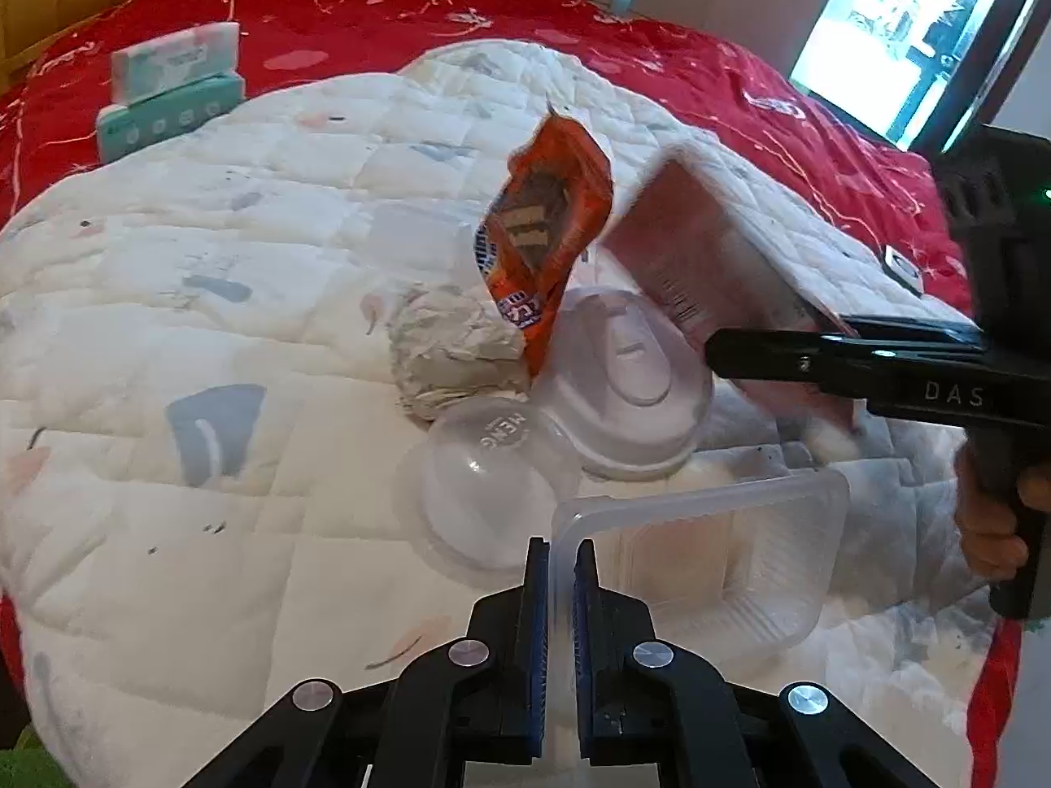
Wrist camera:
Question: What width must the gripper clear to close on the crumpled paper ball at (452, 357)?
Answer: 47 millimeters

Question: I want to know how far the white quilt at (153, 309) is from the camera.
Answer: 175 millimeters

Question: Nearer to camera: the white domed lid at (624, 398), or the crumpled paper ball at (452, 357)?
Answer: The crumpled paper ball

